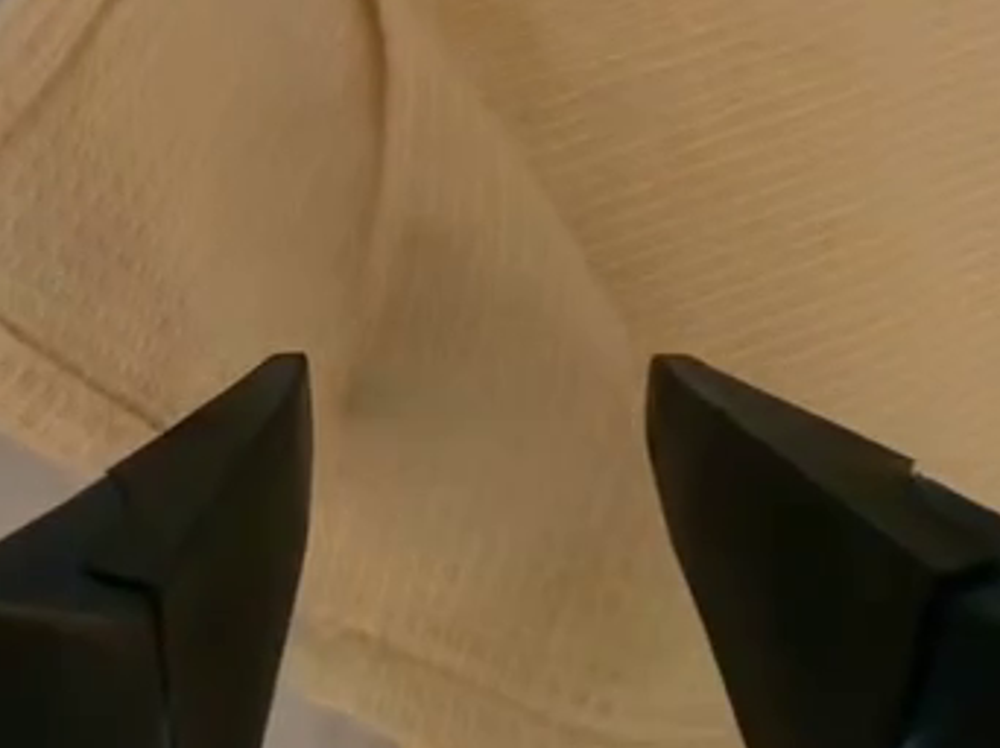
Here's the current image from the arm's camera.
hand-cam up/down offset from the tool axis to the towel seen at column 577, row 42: Up by 1.4 inches
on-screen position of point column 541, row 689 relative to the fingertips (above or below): Below
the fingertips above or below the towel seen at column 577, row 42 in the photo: Below
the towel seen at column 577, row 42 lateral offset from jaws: Right by 0.6 inches
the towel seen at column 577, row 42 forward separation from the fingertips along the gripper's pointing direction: 2.0 inches
